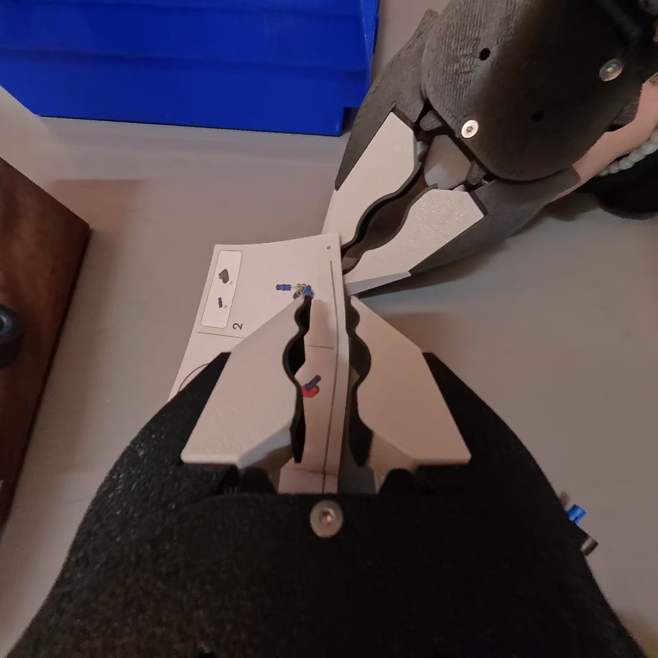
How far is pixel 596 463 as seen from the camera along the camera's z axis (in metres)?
0.153

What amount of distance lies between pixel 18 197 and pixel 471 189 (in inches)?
9.39

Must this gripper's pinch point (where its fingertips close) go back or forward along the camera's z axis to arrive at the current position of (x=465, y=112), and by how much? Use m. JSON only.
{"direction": "back", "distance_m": 0.044}

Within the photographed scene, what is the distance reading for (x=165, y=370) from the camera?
0.173 meters

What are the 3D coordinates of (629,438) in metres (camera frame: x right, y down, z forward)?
(0.170, 0.062, 0.156)

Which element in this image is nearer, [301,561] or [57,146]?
[301,561]

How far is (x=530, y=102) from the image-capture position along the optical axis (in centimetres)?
10.2

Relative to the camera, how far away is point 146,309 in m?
0.185

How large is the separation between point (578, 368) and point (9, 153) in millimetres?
450

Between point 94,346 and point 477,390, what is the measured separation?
0.242 m

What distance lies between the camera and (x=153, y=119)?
22.8 cm

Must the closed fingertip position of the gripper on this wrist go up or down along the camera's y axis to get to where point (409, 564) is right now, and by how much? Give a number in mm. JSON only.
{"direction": "down", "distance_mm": 52}

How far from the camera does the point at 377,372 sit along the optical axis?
0.088 m

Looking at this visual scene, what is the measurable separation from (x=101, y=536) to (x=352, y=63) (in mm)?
243

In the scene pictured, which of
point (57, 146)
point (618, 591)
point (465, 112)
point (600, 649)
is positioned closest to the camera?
point (600, 649)

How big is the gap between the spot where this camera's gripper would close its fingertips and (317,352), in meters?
0.036

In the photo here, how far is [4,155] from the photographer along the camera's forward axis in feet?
0.739

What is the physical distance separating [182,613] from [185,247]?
20.4 centimetres

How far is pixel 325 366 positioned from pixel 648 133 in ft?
0.641

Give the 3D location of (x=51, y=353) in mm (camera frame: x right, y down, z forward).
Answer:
(-177, 16, 177)

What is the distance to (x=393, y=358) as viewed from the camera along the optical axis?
94 millimetres

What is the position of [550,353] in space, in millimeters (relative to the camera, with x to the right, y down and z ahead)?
(138, 15, 171)

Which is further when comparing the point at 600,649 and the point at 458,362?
the point at 458,362

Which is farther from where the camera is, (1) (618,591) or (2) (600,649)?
(1) (618,591)

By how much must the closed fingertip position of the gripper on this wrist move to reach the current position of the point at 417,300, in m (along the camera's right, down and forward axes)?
(0.059, -0.004, 0.031)

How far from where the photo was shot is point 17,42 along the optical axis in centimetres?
18.1

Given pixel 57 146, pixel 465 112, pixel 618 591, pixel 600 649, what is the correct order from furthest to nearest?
pixel 57 146, pixel 618 591, pixel 465 112, pixel 600 649
